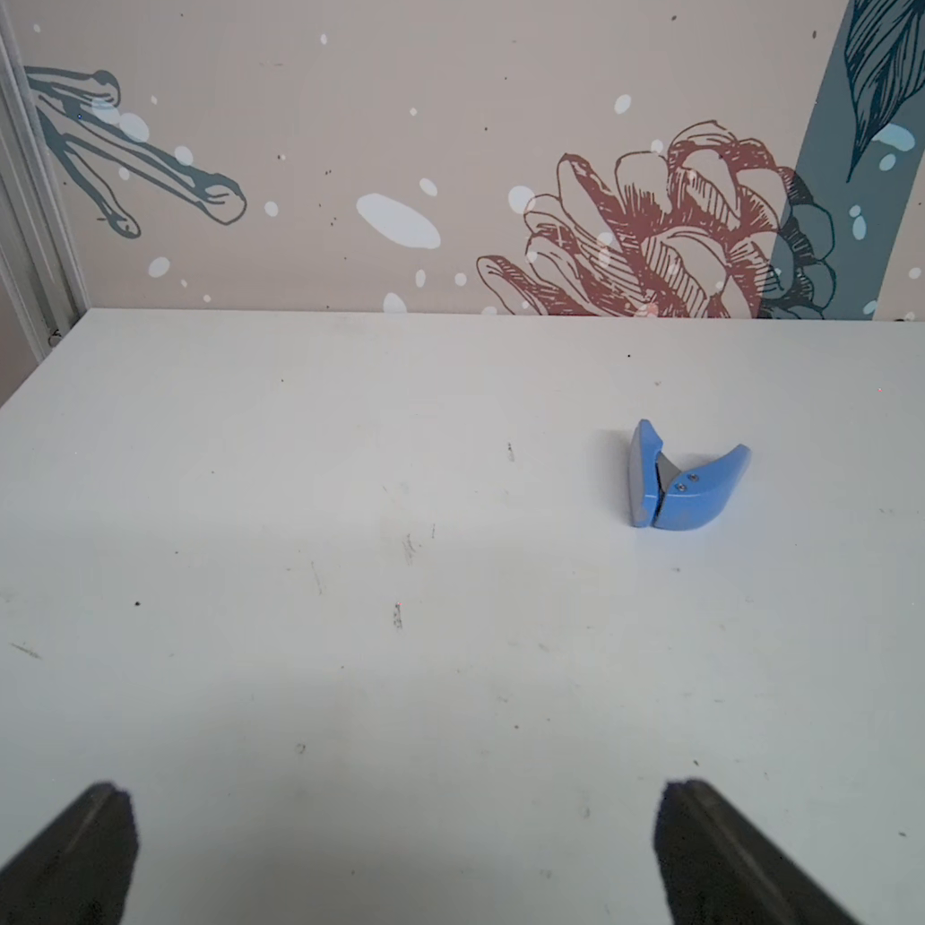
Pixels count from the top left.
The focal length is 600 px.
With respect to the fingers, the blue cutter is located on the right.
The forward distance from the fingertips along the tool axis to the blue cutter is 16.6 cm.
